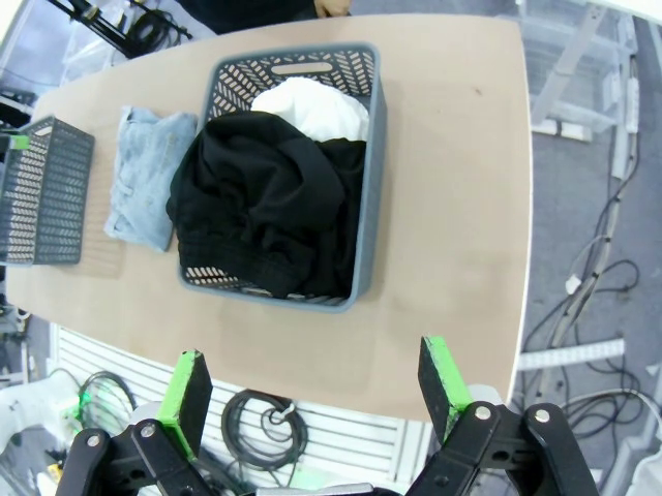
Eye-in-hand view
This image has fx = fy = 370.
Query: Estimate depth: point [289, 345].
Result: That's 20.5 inches.
Query: Estimate depth: point [281, 222].
Result: That's 13.7 inches.
Query: Estimate depth: point [480, 251].
Result: That's 17.9 inches.
Query: Estimate depth: point [593, 243].
Result: That's 45.8 inches.
